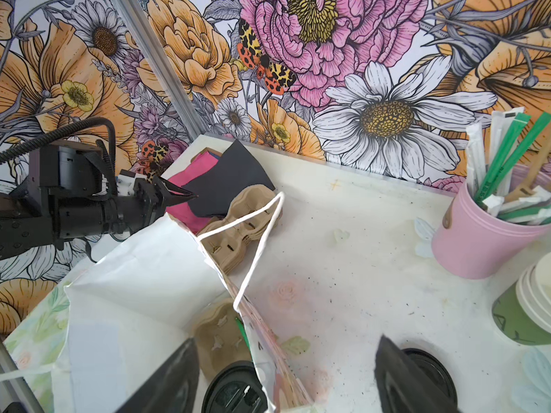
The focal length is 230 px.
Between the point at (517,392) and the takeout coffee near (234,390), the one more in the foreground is the takeout coffee near (234,390).
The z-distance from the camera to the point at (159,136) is 78 cm.
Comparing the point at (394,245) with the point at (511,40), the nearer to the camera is the point at (511,40).
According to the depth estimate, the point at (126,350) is 24 cm from the camera.
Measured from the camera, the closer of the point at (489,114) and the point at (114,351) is the point at (114,351).
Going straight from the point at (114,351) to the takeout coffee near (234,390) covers 13 cm.
